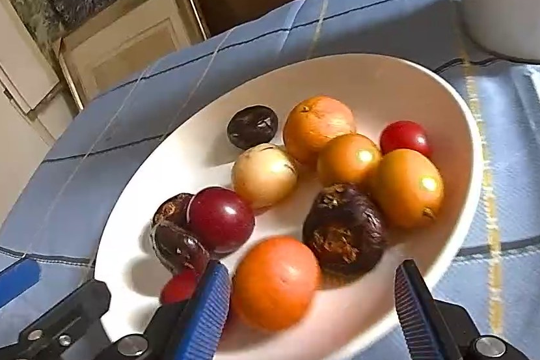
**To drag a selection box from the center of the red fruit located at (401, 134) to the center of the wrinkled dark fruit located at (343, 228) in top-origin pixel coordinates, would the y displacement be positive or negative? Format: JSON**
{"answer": "positive"}

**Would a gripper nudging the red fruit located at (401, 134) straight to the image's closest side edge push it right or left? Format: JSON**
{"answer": "right"}

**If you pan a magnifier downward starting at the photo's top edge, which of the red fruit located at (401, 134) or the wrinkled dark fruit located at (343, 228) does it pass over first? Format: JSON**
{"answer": "the red fruit"}

